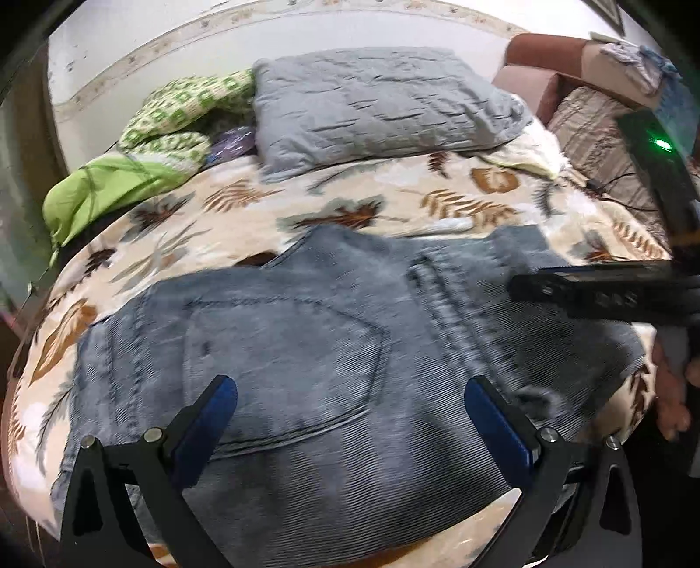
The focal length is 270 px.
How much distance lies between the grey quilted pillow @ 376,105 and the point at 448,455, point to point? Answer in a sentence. From the grey quilted pillow @ 376,105 to the point at 448,455 it is 56.4 cm.
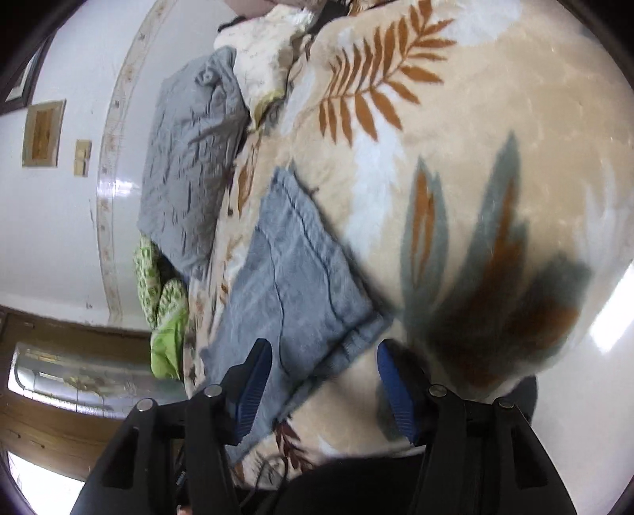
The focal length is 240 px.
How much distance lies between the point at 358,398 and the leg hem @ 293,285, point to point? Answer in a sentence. From the point at 358,398 to the leg hem @ 293,285 it is 9.0 cm.
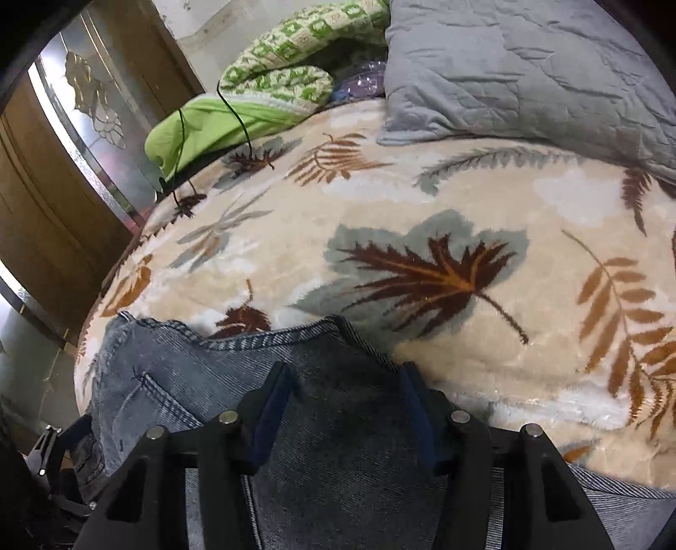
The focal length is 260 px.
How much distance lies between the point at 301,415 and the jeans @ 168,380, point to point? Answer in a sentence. From the point at 301,415 to the jeans @ 168,380 it is 9.6 cm.
